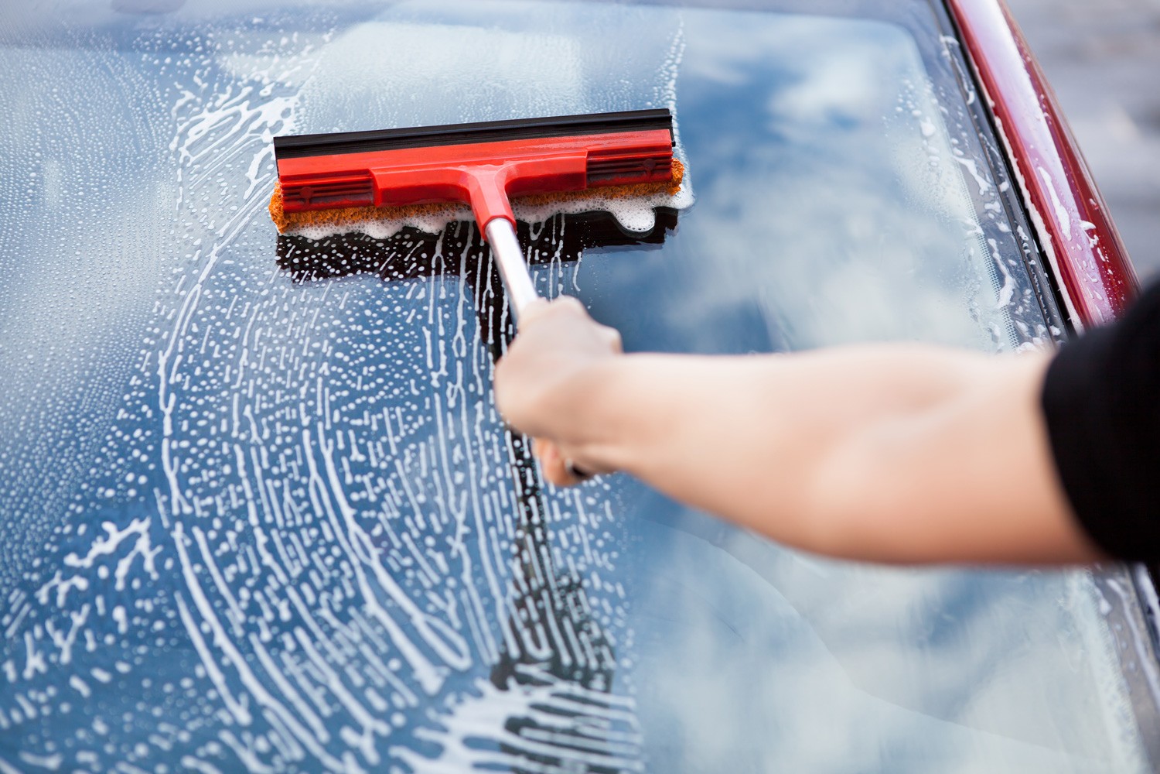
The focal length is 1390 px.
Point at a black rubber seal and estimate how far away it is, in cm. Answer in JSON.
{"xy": [469, 132], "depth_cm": 71.4}
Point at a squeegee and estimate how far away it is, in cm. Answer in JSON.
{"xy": [472, 172], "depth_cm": 69.3}
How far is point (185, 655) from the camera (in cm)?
53.7
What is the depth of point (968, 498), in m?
0.417
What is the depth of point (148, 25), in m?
0.774
